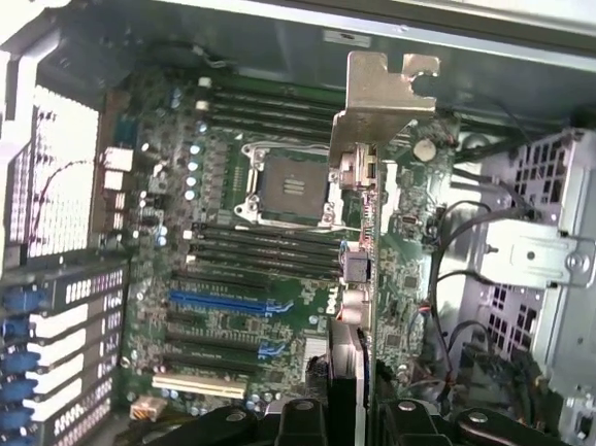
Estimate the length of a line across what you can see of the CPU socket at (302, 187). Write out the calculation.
Real size ≈ 8.5 cm
Endpoints: (248, 181), (341, 192)
Size in the image = √((341 − 248)² + (192 − 181)²) = 94 px
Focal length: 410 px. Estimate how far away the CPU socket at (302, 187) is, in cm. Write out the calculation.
Distance from the camera = focal length × real size / size in the image = 410 × 8.5 / 94 = 37.1 cm
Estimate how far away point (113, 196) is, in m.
0.354
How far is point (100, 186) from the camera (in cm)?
34.3
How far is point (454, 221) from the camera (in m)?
0.385
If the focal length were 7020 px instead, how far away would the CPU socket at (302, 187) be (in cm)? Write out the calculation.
Distance from the camera = focal length × real size / size in the image = 7020 × 8.5 / 94 = 634.8 cm
